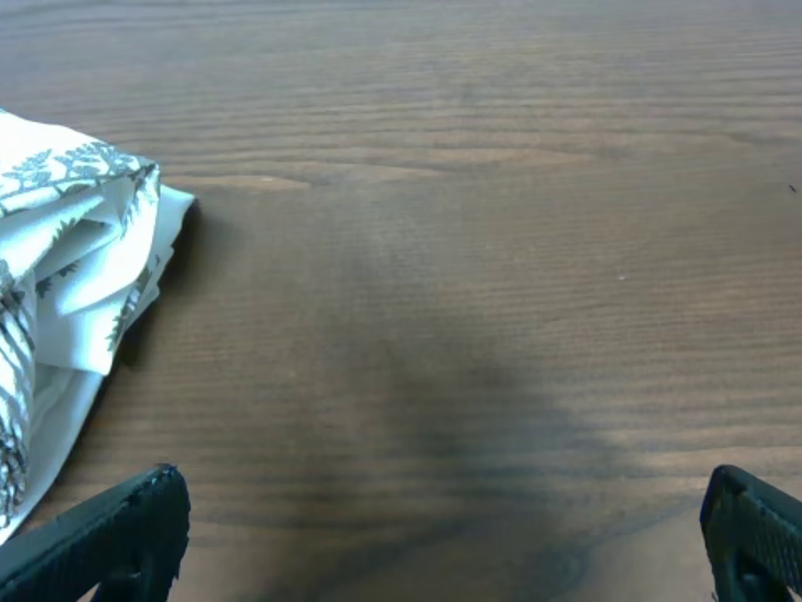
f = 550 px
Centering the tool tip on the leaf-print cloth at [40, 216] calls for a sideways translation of 11.7 cm to the left.
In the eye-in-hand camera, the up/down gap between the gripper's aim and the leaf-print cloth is 2.5 cm up.
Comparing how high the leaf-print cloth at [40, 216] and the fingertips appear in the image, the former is higher.
